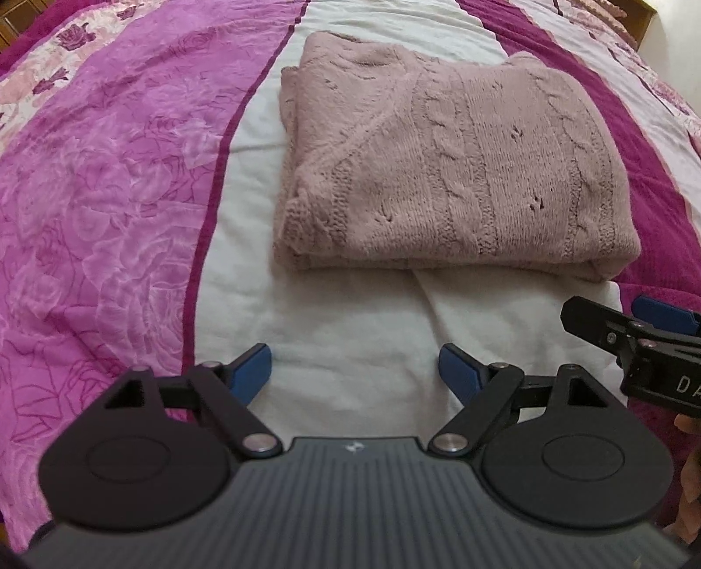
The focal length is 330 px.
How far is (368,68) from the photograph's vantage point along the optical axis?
19.3 centimetres

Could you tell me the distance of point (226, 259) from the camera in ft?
0.543

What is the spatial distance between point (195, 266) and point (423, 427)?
0.142 m

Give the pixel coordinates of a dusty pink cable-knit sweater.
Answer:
[443, 161]

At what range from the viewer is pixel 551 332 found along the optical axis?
0.502 ft

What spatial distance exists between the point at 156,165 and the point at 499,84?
0.811ft

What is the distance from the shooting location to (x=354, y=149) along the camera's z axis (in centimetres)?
13.5

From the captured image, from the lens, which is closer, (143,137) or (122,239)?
(122,239)

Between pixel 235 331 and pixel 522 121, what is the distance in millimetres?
194

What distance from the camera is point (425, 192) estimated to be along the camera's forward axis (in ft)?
0.472

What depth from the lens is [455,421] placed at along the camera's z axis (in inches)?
2.61

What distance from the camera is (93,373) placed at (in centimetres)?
12.8

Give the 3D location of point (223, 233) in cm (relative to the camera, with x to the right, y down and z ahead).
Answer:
(-7.5, -2.0, 17.3)

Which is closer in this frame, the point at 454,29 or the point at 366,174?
the point at 366,174

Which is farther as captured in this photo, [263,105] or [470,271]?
[263,105]

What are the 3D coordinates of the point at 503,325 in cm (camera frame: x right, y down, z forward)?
(7.6, 2.9, 15.4)

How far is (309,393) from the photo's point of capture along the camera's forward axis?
0.456ft

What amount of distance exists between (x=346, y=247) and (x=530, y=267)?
0.108 meters
